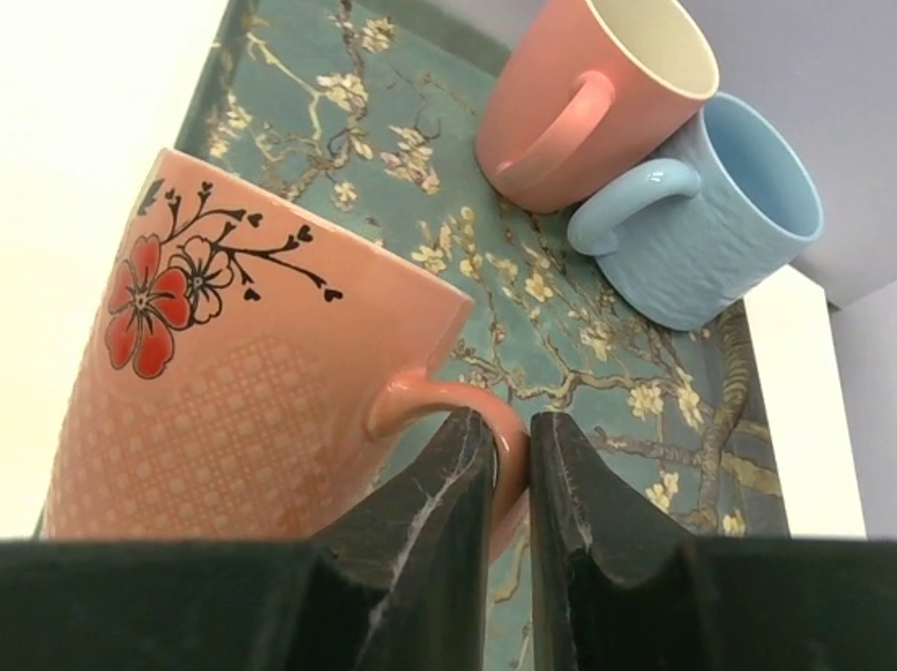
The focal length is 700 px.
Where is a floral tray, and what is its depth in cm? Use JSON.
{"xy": [349, 72], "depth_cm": 33.2}
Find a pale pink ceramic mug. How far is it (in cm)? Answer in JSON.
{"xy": [273, 339], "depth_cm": 12.4}
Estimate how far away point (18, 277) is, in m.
0.213
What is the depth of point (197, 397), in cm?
12.4
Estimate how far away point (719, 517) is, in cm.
34.1
